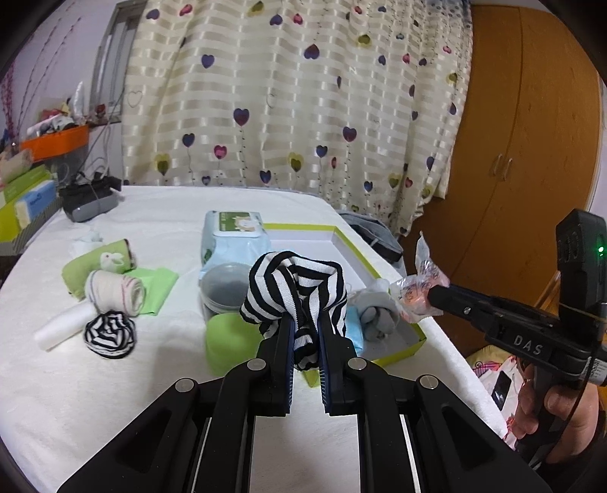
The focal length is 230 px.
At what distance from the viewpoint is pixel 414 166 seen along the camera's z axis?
90.4 centimetres

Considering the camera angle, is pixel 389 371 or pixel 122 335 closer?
pixel 122 335

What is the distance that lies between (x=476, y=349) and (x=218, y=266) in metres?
1.06

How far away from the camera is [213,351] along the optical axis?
0.16 m

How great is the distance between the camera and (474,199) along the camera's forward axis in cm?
77.6

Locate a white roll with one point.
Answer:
(64, 329)

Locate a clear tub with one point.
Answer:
(224, 284)

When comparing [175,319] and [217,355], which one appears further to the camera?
[175,319]

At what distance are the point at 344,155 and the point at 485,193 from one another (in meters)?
0.63

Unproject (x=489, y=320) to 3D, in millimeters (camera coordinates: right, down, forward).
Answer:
(118, 40, 109)

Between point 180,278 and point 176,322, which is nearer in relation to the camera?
point 176,322

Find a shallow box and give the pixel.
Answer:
(380, 272)

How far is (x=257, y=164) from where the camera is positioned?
0.74 m

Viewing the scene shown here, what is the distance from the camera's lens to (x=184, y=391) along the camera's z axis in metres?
0.06

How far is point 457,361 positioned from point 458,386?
47 millimetres

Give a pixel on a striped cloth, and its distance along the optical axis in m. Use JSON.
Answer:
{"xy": [295, 292], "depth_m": 0.121}

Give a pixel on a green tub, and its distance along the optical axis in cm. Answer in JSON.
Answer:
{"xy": [228, 341], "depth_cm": 17.2}

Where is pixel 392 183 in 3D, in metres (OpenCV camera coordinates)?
(0.414, -0.341, 0.987)

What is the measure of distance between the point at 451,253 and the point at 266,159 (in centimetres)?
87.3

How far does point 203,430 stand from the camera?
58 mm

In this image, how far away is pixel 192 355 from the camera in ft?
0.68

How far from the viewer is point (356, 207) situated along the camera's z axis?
102.4cm

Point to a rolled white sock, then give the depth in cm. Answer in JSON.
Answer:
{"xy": [113, 292], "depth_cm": 18.9}
